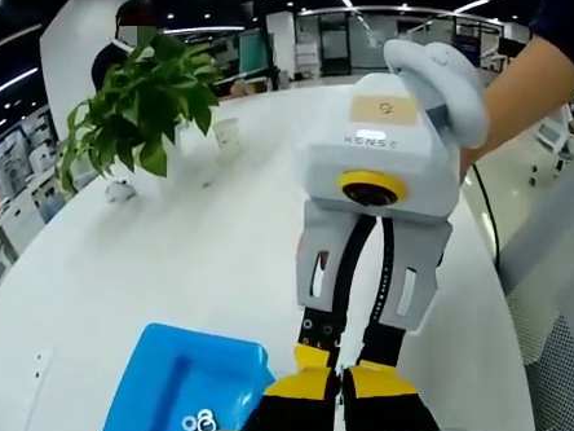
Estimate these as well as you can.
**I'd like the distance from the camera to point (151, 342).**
21.0 cm

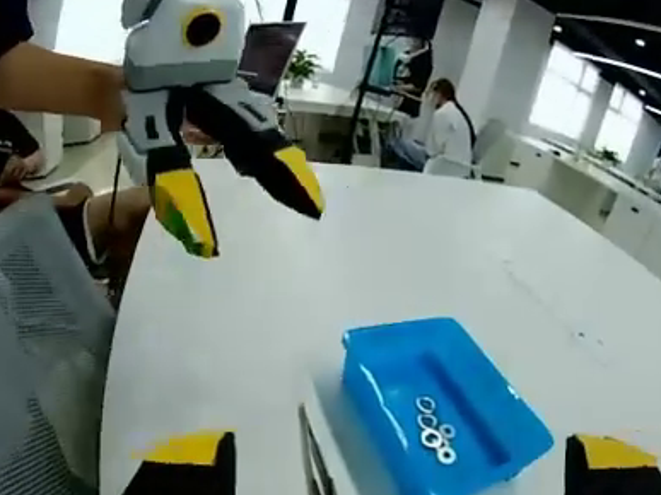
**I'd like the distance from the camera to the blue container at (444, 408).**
30.1 cm

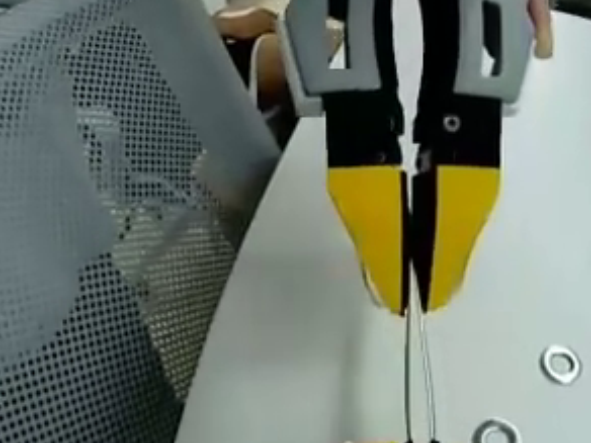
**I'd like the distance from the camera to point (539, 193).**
23.8 cm

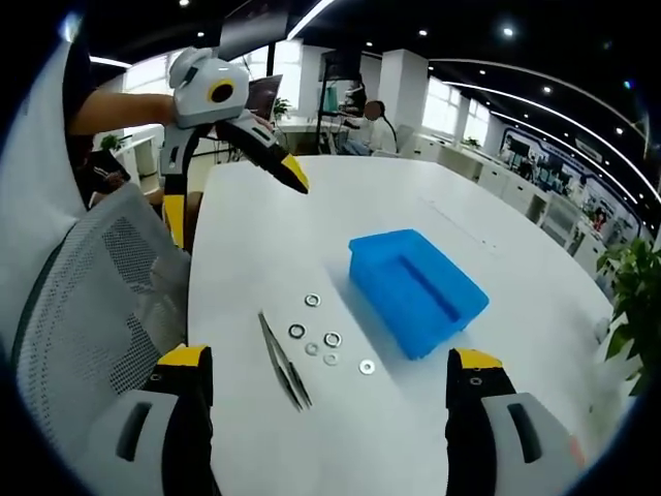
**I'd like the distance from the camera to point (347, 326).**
24.2 cm

